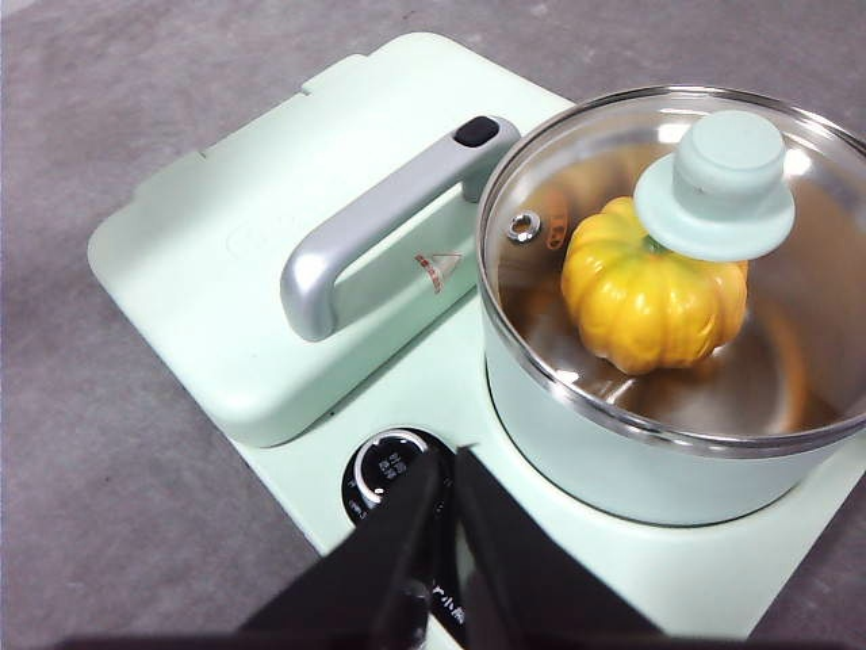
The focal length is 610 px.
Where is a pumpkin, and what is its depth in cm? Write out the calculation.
Position in the image: (651, 308)
Edges: (567, 252), (729, 341)
Size in the image = √((729 − 567)² + (341 − 252)²) = 185 px
Actual size ≈ 7.9 cm
Distance = focal length × actual size ÷ size in the image = 610 × 7.9 ÷ 185 = 26.0 cm
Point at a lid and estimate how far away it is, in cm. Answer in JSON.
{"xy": [782, 386], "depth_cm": 25.5}
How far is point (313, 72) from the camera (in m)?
0.537
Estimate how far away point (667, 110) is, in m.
0.254
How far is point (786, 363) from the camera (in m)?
0.256
